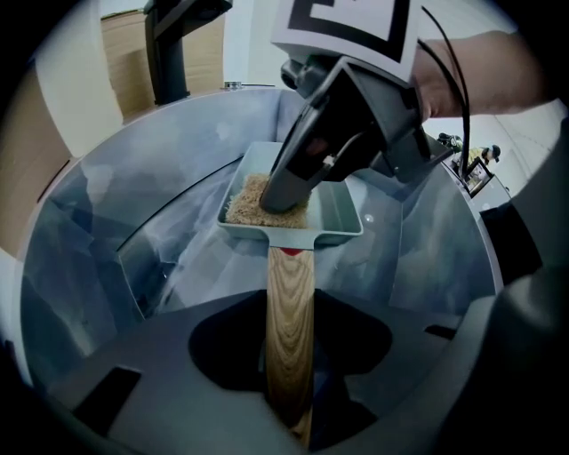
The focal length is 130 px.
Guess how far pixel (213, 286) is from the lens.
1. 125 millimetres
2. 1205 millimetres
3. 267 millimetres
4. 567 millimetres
1

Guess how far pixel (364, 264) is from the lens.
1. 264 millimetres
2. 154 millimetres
2

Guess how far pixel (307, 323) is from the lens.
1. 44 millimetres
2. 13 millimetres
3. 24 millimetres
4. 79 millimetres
4

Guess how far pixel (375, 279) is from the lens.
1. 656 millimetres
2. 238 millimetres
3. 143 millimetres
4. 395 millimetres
3

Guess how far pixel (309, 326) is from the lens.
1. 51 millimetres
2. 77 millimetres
2

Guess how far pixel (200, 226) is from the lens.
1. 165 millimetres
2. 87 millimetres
1

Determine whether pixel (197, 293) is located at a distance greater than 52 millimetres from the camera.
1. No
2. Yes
2

